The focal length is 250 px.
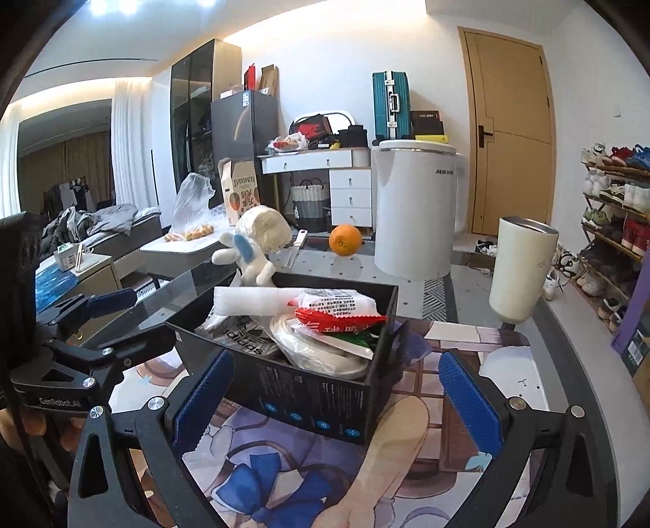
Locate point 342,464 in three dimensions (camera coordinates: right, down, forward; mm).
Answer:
(4, 129, 141)

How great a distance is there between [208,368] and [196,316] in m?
0.151

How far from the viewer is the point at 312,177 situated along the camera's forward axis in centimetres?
227.3

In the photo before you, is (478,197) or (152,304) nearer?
(152,304)

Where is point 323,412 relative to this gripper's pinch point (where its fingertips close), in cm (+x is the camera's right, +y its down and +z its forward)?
(-1.0, 4.7, 1.5)

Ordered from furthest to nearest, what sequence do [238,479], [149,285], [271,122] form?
[271,122], [149,285], [238,479]

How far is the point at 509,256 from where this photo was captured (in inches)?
9.70

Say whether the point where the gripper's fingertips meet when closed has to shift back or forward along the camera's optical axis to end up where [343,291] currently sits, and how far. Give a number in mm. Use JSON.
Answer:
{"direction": "forward", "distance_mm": 57}

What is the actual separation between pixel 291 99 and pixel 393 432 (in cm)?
280.4

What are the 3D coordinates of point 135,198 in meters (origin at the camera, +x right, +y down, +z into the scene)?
(-2.797, -1.146, 2.465)

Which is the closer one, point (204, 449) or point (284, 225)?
point (204, 449)

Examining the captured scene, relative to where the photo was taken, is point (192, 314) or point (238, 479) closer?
point (238, 479)

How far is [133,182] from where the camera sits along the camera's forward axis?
235.4 centimetres

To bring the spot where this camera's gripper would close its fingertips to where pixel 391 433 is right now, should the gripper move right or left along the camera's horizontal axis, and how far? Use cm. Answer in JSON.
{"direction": "right", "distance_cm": 4.0}

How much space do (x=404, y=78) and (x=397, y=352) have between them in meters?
2.052

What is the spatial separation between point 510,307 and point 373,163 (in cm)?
179.4

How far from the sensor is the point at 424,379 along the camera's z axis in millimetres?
209

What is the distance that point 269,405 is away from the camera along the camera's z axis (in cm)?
16.3

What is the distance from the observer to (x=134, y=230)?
4.391ft

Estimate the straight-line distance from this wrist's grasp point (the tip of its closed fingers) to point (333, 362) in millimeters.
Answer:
39

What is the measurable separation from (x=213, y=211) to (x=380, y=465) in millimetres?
1382

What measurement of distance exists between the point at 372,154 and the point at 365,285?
1.878m

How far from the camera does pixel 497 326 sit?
26.8cm

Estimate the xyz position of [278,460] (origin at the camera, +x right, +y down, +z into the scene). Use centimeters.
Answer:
(-4.2, 13.0, 14.3)

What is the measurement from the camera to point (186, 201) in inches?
40.17

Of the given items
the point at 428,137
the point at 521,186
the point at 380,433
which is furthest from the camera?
the point at 521,186

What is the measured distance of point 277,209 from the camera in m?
2.426
